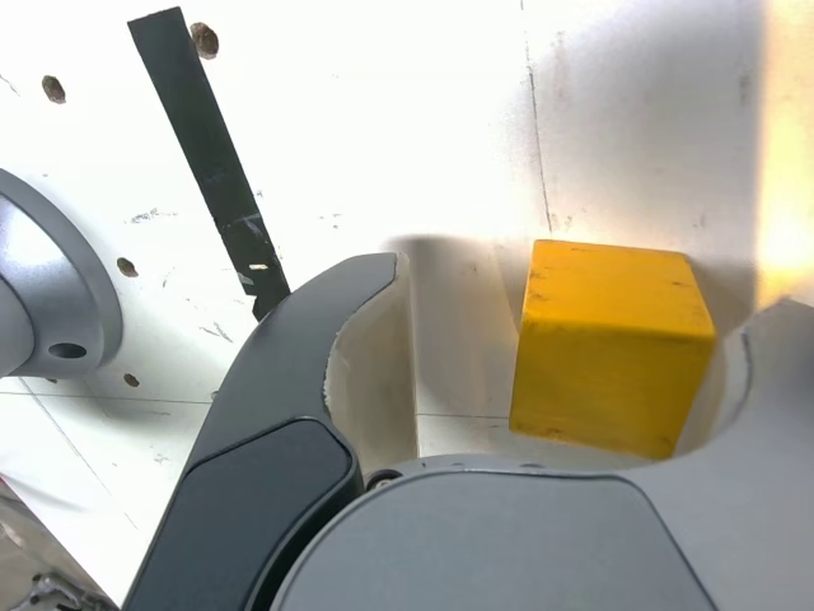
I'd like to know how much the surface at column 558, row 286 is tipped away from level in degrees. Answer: 88°
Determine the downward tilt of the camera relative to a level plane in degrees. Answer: 53°
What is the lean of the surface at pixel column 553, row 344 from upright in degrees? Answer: 88°
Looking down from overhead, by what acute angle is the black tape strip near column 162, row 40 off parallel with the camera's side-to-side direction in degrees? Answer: 76°
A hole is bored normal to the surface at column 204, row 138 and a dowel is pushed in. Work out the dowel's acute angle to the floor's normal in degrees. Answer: 0°
